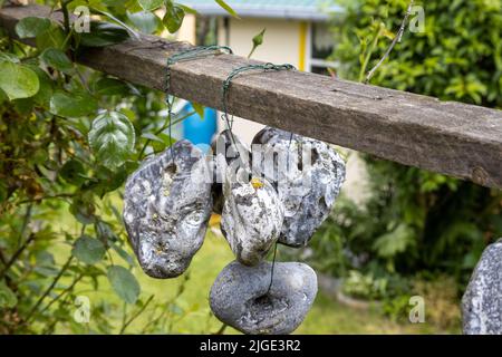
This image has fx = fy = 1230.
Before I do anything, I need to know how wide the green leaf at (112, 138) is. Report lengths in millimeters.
38 mm or so.
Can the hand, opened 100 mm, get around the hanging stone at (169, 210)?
yes
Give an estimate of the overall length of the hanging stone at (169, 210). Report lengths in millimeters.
close to 110 mm
